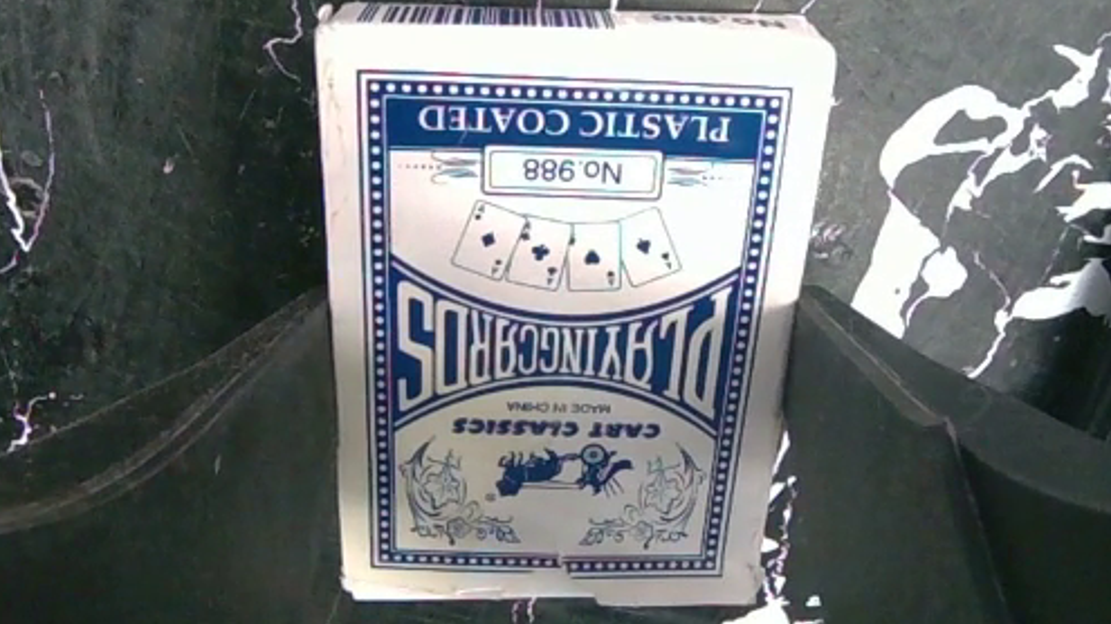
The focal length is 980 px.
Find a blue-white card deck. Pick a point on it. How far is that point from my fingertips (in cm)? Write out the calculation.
Where the fingertips would meet: at (566, 305), depth ≈ 14.9 cm
Blue-white card deck: at (573, 149), depth ≈ 11.9 cm
Forward = object depth - fingertip depth = 11.9 - 14.9 = -3.0 cm
Right of the fingertips ≈ 0.1 cm
Down from the fingertips ≈ -2.3 cm
Total distance = √(forward² + right² + down²) = √((-3.0)² + 0.1² + (-2.3)²) = 3.8 cm
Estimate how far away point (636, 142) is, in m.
0.119
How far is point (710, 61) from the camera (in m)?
0.116
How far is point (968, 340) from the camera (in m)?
0.162
